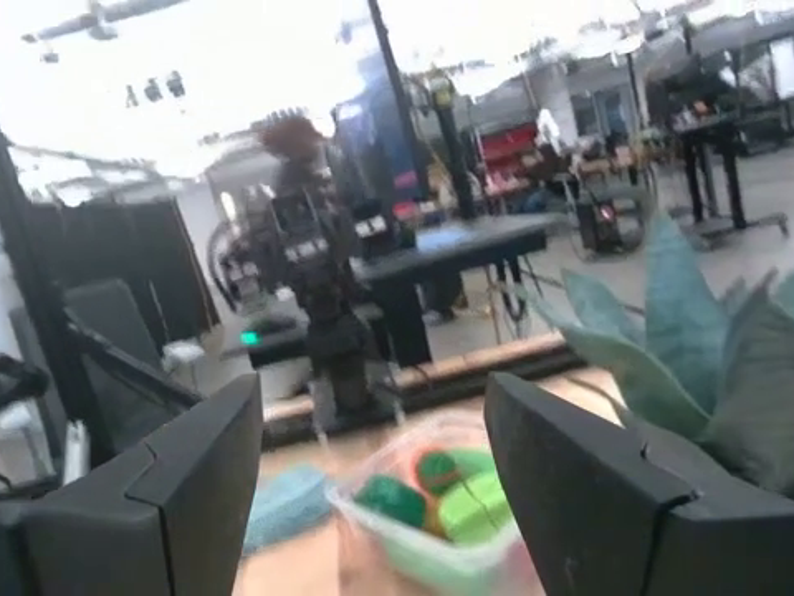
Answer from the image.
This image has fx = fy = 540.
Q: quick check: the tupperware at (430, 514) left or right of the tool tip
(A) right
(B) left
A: A
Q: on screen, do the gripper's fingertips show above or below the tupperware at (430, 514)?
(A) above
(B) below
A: A
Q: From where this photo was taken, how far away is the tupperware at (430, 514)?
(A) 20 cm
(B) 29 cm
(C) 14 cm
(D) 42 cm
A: D
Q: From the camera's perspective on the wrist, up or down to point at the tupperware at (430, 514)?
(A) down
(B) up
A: A
